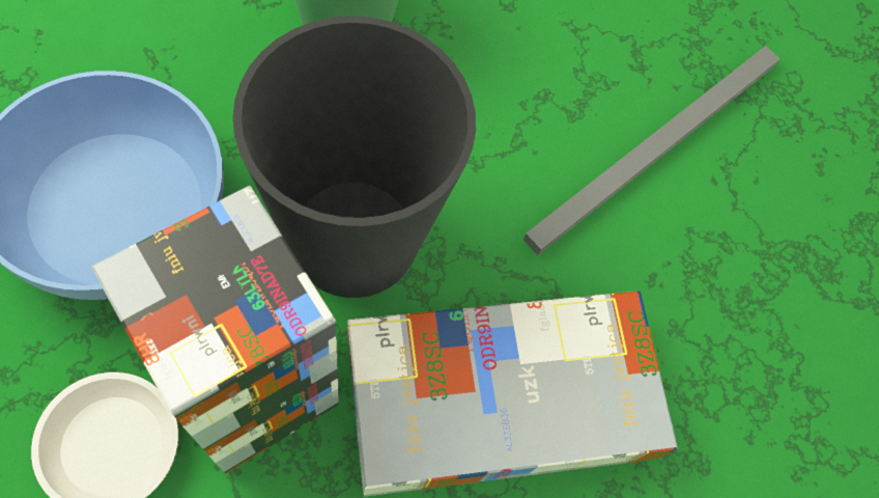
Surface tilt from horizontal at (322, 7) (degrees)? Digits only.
82
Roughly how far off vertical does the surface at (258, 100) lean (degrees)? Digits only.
7
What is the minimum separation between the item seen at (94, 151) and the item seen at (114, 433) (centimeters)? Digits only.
3.1
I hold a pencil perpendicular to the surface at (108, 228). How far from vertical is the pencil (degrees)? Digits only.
0
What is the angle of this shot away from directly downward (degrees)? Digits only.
23
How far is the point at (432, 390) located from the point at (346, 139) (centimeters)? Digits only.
11.7
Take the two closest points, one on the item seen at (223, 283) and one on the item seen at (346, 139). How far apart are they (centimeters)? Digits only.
0.5
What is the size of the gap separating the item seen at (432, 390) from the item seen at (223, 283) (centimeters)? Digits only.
0.7
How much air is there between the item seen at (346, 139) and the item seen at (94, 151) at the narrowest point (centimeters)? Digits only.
2.3
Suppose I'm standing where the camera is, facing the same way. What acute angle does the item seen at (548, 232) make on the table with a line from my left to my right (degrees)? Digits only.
41
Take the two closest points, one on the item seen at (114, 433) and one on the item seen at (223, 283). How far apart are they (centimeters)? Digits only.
0.5
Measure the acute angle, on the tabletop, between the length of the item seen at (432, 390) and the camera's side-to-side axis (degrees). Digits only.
8
